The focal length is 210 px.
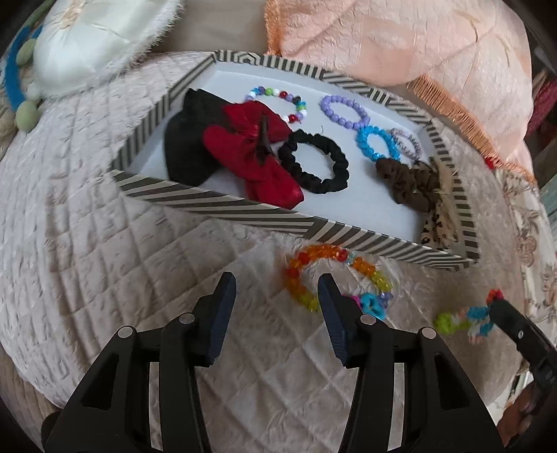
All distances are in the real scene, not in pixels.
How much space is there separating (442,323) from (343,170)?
17.2 cm

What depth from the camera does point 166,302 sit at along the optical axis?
0.387 ft

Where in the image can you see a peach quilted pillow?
(400, 42)

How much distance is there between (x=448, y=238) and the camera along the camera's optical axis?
142mm

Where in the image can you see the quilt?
(87, 227)

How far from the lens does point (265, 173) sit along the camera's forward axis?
0.13 metres

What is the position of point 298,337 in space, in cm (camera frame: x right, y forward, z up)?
(1.5, 12.3, -6.8)

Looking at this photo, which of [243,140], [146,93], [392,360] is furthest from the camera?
[146,93]

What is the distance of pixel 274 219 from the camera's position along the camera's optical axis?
0.432 ft

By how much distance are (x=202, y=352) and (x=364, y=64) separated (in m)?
0.44

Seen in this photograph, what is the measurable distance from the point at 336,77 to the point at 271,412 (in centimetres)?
34.8

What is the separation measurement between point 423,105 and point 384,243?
1.325ft

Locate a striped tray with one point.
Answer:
(223,206)

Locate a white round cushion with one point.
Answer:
(94, 38)

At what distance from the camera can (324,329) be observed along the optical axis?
0.13 meters

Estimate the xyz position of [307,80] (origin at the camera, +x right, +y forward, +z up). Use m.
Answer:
(0.043, 0.237, 0.198)

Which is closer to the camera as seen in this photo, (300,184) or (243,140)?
(243,140)

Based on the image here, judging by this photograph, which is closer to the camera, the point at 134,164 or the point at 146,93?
the point at 134,164

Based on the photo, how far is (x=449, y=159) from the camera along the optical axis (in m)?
0.20

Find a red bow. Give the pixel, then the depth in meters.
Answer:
(251, 153), 0.133 meters

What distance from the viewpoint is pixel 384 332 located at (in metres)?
0.07

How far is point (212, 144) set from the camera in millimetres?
118

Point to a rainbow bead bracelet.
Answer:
(306, 258)
